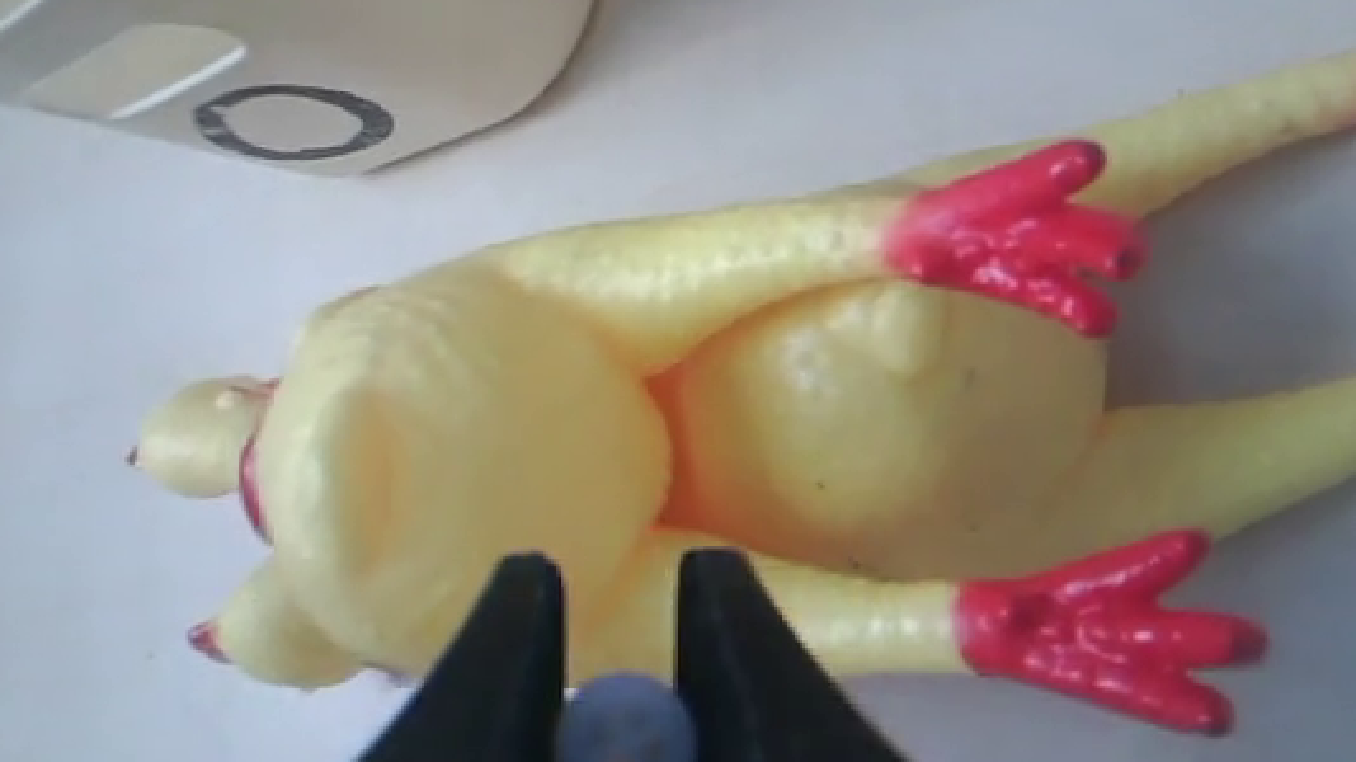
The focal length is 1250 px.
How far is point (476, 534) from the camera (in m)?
0.21
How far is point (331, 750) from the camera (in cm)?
40.3
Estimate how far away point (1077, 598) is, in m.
0.17
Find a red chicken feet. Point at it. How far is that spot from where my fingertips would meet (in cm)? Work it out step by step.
Where the fingertips would meet: at (614, 645), depth ~ 12.0 cm
Red chicken feet: at (1085, 631), depth ~ 17.2 cm
Forward = object depth - fingertip depth = 17.2 - 12.0 = 5.2 cm
Right of the fingertips ~ 6.4 cm
Down from the fingertips ~ 1.2 cm
Total distance = sqrt(forward**2 + right**2 + down**2) = sqrt(5.2**2 + 6.4**2 + 1.2**2) = 8.3 cm
